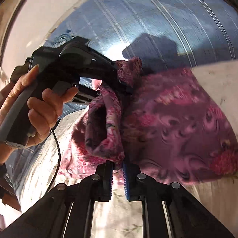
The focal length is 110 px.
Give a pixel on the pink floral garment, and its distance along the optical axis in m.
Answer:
[176,128], 0.131 m

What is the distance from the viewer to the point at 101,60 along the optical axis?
5.58 inches

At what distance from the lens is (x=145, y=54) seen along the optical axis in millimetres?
271

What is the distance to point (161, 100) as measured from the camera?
0.17 metres

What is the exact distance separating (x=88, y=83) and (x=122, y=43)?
7.23 inches

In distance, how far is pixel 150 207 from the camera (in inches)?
1.82

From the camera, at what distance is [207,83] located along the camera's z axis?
0.15 metres

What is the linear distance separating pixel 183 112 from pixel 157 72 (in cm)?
18.9

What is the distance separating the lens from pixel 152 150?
0.420 ft

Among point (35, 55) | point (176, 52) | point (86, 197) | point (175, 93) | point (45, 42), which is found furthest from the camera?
point (45, 42)

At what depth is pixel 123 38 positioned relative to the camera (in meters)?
0.27

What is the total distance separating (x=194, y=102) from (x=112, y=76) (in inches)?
5.14

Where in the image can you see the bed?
(231, 91)

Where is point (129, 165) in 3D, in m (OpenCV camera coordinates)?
(0.010, 0.041, 0.095)

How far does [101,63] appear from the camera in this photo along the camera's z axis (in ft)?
0.47

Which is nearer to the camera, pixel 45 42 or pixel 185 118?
pixel 185 118

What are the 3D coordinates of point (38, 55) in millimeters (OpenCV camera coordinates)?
(-108, -89, 107)

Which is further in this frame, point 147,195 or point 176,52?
point 176,52

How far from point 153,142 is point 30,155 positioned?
0.54 m
